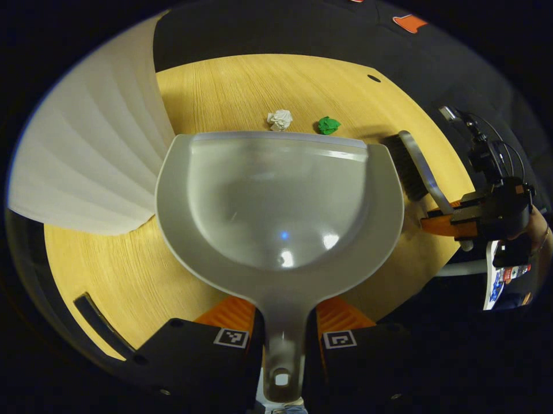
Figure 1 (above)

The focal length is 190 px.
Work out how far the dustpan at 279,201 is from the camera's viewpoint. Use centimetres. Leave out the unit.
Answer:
15.7
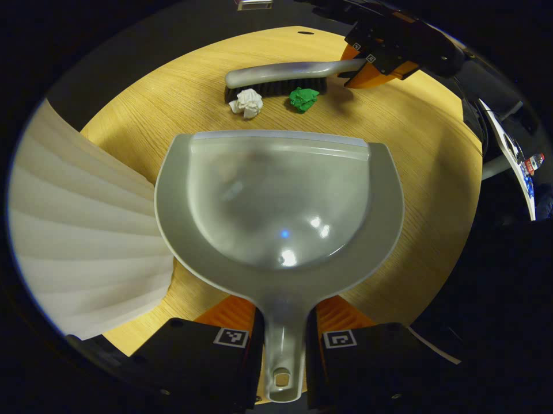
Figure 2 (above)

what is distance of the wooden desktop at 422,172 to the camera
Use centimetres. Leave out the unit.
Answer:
18.7
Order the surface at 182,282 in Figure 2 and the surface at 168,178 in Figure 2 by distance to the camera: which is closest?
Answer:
surface at 168,178 in Figure 2
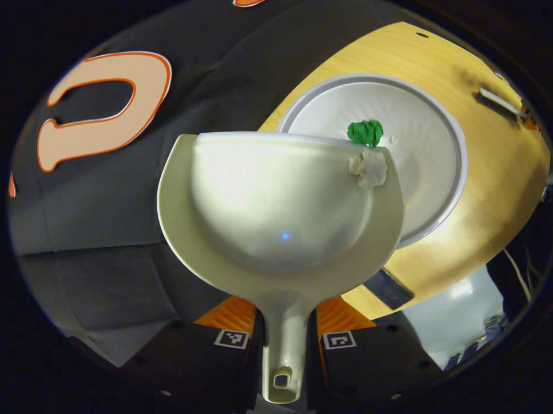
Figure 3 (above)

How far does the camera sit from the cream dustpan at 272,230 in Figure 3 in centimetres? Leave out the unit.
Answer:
15.5
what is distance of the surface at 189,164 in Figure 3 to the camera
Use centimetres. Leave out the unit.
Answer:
15.8
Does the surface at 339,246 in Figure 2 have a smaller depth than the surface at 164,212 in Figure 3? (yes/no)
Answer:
No
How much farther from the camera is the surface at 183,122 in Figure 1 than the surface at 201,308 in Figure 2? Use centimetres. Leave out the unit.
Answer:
9.7
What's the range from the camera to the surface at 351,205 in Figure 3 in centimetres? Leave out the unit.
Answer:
15.4
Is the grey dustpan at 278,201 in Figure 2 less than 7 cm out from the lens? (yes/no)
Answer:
No
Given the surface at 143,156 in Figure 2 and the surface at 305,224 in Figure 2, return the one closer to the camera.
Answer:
surface at 305,224 in Figure 2
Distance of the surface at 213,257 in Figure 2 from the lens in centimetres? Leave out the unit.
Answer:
13.5
